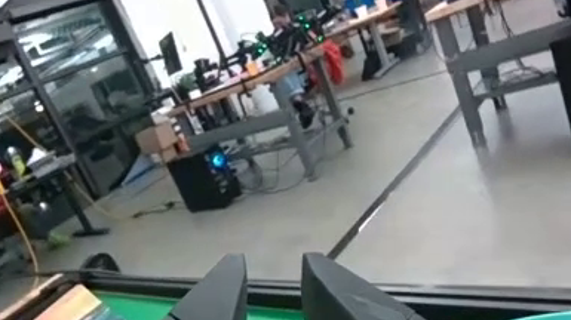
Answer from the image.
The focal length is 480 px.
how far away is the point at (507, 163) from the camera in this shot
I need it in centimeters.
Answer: 244.9cm
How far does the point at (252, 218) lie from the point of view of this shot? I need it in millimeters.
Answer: 3026mm
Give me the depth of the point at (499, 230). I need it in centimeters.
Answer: 195.5cm
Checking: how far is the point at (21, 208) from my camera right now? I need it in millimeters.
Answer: 3906mm
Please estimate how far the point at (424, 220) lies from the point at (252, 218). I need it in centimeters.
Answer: 114.3cm
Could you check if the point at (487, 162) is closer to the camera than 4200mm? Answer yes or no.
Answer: yes
